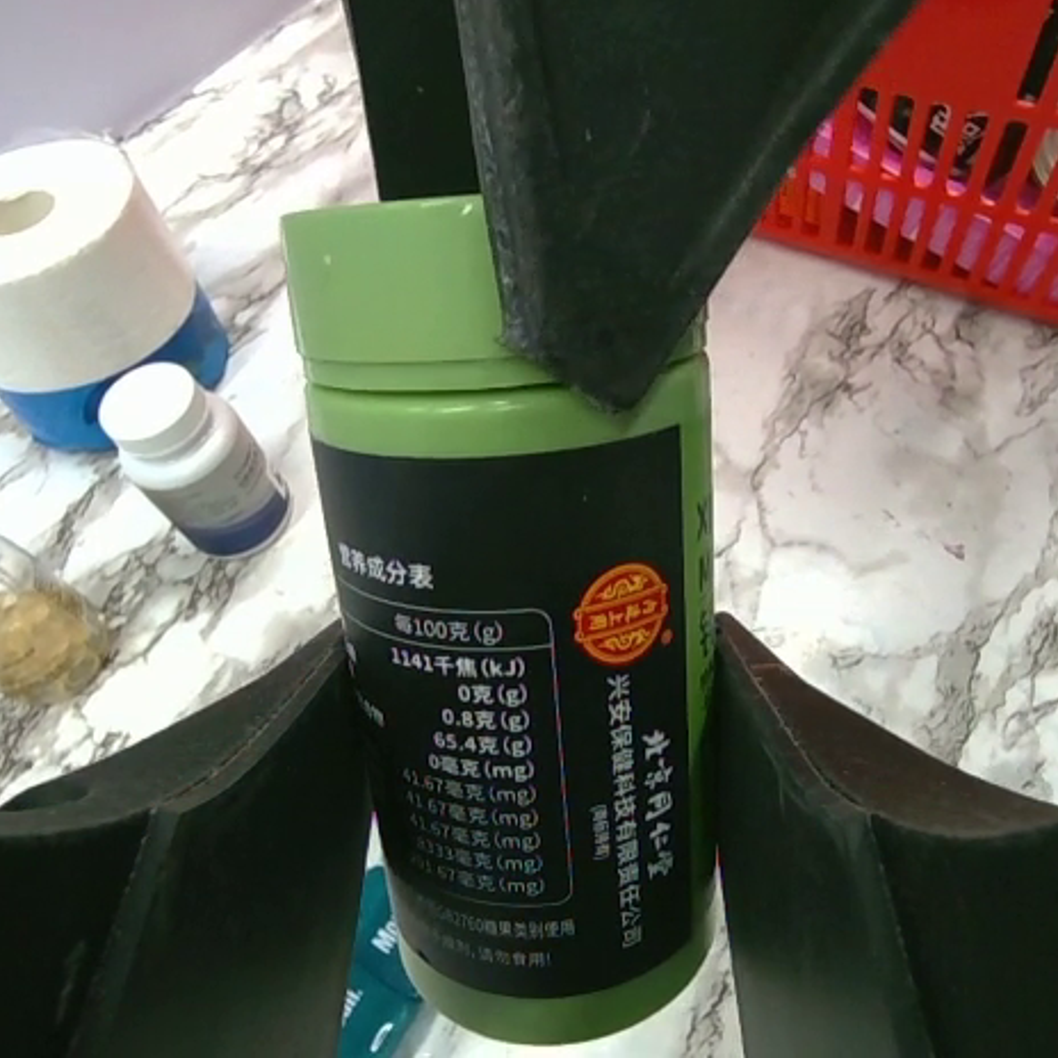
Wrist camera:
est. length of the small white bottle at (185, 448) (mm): 94
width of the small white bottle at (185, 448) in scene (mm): 47
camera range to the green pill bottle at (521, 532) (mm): 92
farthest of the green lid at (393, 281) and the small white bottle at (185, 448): small white bottle
